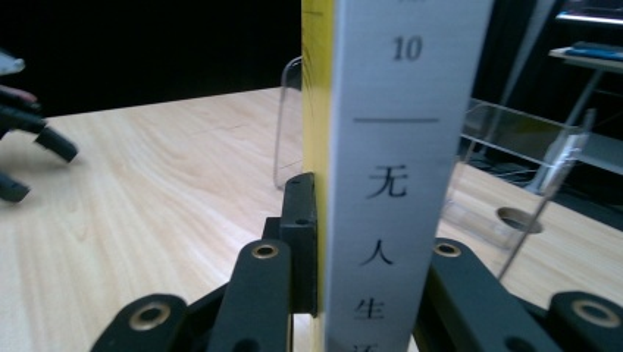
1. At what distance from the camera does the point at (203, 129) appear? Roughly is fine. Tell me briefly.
Seen from the camera, the point at (203, 129) lies at a depth of 498 millimeters.
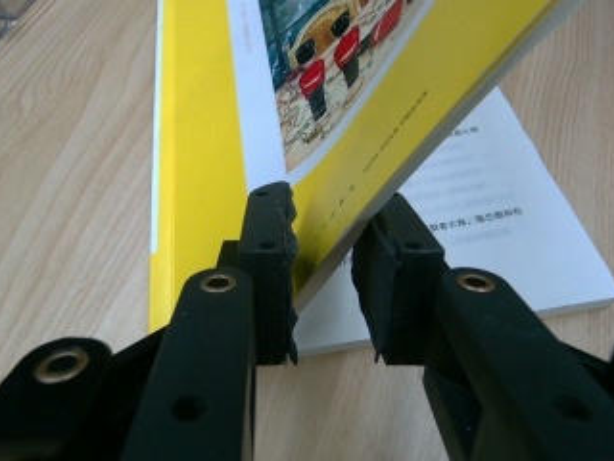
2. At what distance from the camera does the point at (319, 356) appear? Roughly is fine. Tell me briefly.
Seen from the camera, the point at (319, 356) lies at a depth of 136 millimeters.
